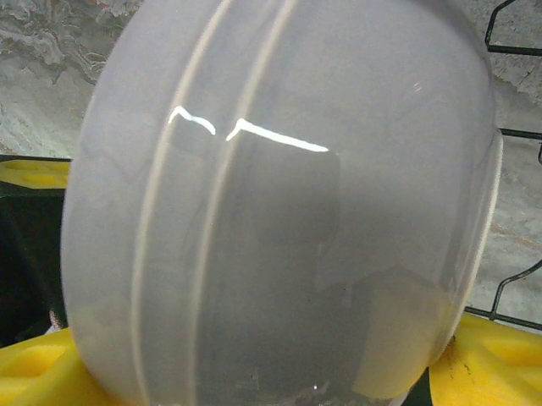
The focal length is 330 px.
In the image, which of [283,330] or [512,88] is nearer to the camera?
[283,330]

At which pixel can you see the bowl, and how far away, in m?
(279,211), 0.056 m

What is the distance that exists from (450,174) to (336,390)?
0.160 feet

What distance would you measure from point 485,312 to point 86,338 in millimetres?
206

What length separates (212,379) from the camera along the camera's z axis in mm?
63

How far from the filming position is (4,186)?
105 millimetres

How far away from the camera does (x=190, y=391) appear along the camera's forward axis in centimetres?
6.4

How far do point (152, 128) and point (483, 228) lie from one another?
0.222 ft

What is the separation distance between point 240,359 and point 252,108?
46mm

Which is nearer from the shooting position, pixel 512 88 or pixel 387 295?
pixel 387 295

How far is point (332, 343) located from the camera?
6.3cm

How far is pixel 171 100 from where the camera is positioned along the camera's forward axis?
0.178 feet

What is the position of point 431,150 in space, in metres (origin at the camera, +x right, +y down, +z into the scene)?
(0.029, -0.010, 0.060)

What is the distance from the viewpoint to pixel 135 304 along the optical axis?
0.060m

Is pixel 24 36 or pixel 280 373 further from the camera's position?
pixel 24 36

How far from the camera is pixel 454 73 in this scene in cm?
6.1

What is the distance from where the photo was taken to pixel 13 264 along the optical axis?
0.109 m

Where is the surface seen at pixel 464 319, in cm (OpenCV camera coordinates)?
(4.8, 2.9, 8.2)
